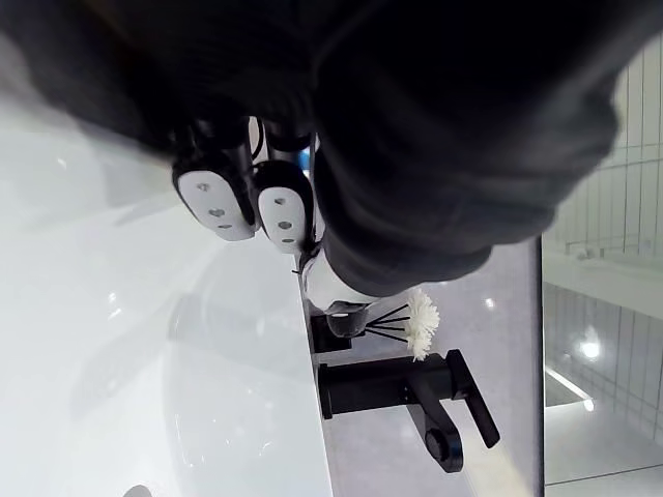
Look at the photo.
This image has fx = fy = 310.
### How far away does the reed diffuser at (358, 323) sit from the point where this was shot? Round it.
13 cm

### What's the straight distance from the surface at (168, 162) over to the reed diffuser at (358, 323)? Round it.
13 cm

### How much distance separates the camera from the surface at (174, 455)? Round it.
23 cm

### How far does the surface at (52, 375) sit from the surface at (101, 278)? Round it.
4 cm

